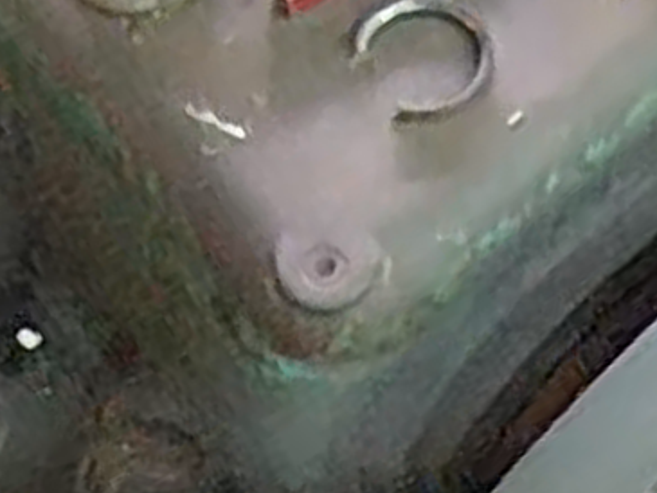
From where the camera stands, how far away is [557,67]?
1.420 feet

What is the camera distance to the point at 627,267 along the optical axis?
1.484 ft

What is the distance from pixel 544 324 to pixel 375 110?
0.281 feet

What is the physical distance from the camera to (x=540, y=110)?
42.9 cm

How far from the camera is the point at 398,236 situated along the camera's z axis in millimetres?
413

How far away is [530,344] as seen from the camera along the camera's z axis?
0.448 m

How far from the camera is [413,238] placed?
413 millimetres

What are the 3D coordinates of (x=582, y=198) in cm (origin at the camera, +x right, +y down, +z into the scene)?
(7.8, -1.5, 43.5)

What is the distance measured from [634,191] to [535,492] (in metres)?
0.119

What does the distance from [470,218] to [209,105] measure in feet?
0.285

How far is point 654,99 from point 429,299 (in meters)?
0.095

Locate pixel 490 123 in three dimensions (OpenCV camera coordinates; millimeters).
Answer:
(48, -37, 425)

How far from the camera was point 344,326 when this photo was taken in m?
0.413

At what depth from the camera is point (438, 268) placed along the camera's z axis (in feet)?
1.370

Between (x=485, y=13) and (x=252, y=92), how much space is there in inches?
2.94

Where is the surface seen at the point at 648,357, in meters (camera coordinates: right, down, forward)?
(0.083, 0.029, 0.364)

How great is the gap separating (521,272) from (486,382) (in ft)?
0.132

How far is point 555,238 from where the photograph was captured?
0.434 m
